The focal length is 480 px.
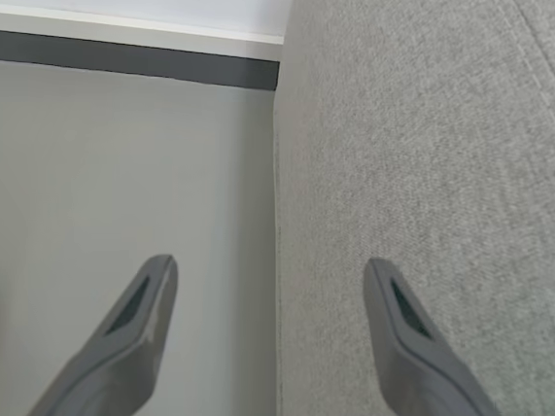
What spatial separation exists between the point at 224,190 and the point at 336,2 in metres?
0.289

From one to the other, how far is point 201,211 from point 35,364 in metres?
0.202

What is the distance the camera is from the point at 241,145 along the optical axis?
54.2 centimetres

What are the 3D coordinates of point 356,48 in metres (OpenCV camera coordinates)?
(0.032, -0.066, 0.201)

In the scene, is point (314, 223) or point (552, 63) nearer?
point (552, 63)

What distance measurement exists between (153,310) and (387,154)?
9.9 centimetres

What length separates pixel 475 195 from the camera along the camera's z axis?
0.125m

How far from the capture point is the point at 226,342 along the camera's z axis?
15.72 inches

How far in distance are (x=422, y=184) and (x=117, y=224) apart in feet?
1.204

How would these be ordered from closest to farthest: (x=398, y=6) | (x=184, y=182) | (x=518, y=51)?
(x=518, y=51) → (x=398, y=6) → (x=184, y=182)

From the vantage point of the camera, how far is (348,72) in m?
0.201

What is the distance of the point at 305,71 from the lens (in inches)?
10.31

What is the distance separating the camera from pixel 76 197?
459 millimetres

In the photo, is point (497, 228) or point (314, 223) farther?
point (314, 223)

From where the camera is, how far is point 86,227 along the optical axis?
441 mm

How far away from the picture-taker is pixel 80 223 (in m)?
0.444

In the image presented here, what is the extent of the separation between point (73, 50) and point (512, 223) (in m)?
0.559

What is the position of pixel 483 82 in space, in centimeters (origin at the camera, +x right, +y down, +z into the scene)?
(6.0, -3.6, 14.0)

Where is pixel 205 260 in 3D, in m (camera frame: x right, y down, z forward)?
(-0.069, 0.049, 0.446)

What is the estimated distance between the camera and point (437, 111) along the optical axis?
0.147 meters

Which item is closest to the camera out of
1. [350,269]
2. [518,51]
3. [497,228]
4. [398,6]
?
[497,228]

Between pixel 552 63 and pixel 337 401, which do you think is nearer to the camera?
pixel 552 63

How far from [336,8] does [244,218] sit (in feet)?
0.912
